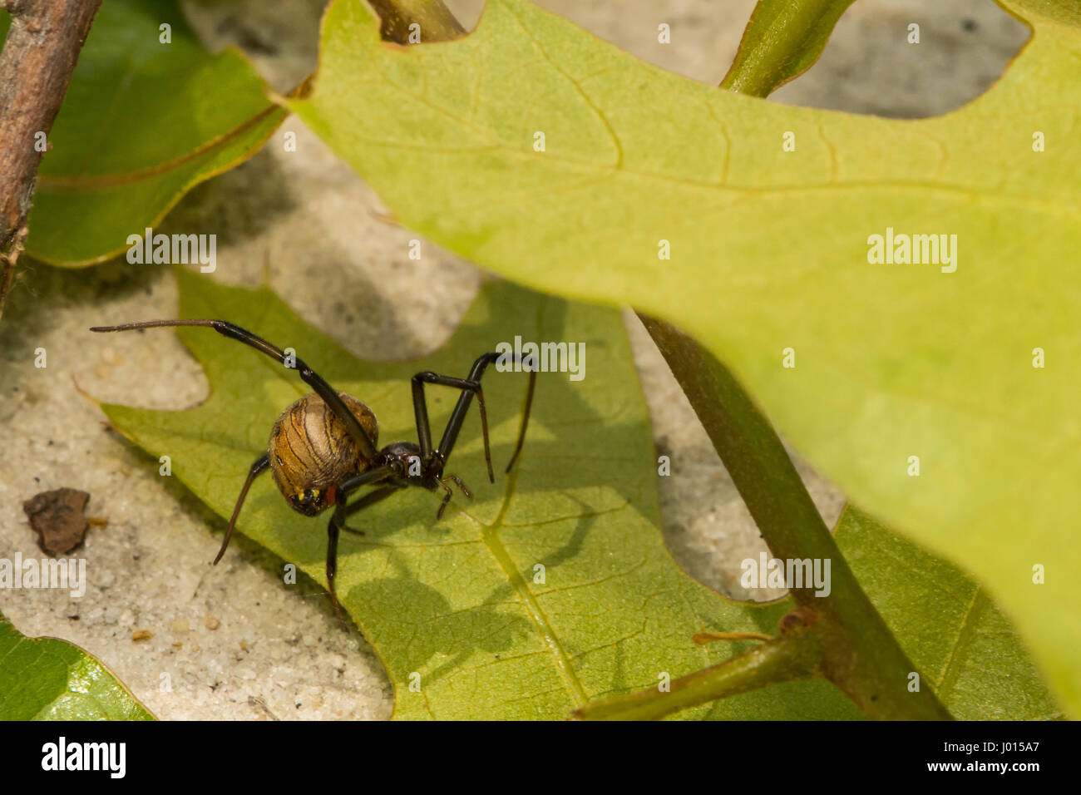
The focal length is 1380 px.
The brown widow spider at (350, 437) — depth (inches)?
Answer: 3.8 in
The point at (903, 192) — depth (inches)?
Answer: 2.5 in
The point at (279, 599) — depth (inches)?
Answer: 3.6 in
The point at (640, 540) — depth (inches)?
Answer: 3.5 in
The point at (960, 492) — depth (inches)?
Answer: 2.3 in
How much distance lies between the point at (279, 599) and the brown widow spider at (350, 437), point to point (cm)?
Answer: 1.2 cm
